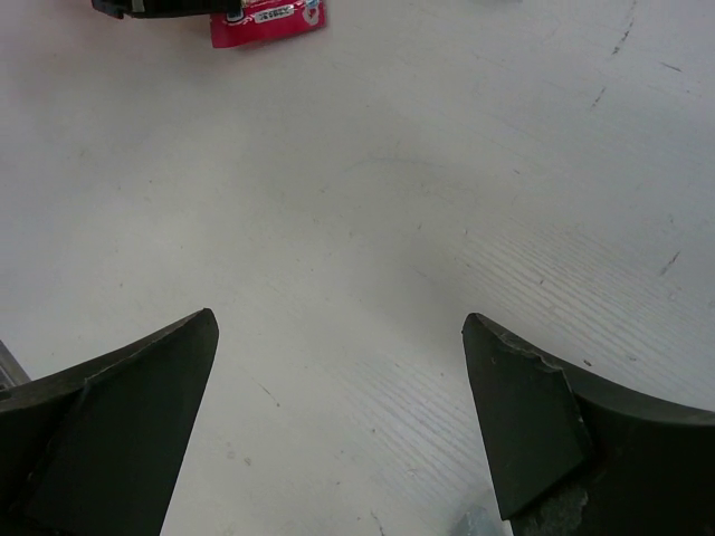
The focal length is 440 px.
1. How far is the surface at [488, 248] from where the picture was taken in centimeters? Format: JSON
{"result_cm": 27.1}
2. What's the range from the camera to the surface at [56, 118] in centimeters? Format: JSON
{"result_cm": 44.1}
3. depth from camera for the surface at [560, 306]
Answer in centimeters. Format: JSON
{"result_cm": 25.2}
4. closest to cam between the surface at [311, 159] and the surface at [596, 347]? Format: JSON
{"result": "surface at [596, 347]"}
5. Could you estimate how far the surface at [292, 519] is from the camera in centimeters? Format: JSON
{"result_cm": 29.8}
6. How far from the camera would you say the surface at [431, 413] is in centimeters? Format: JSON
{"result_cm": 27.2}
